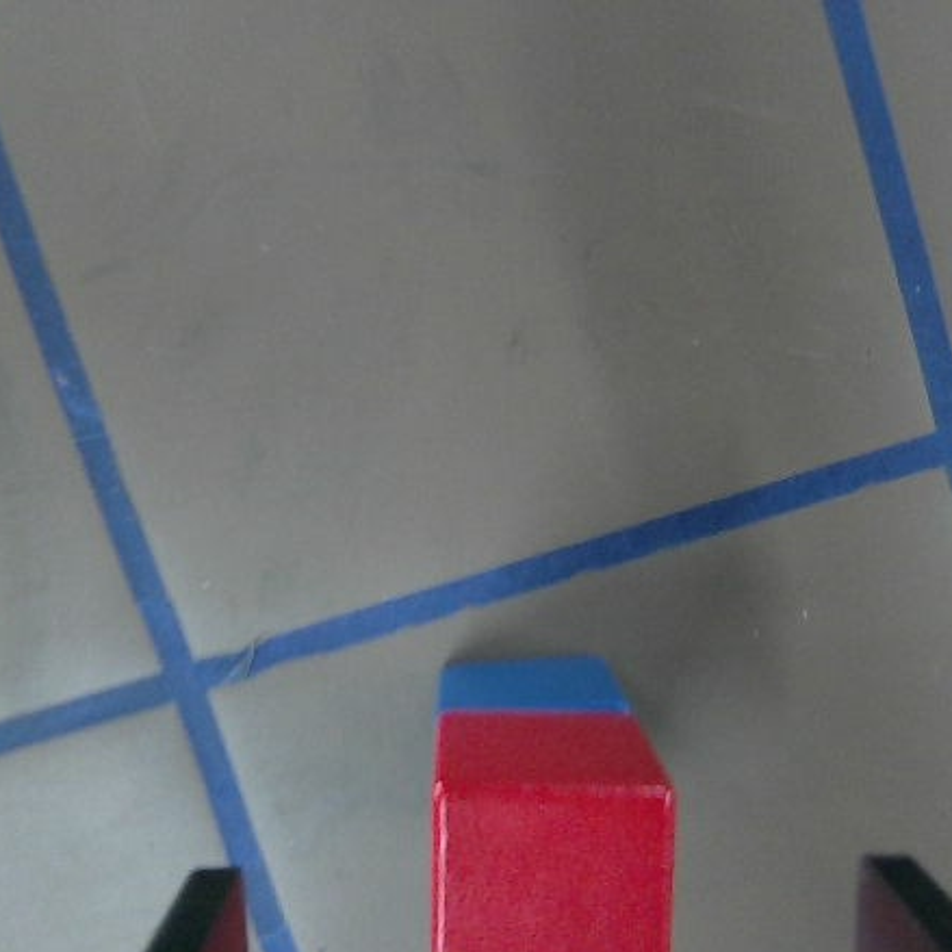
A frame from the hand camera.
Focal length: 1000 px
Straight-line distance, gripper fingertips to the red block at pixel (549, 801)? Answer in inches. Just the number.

1.5

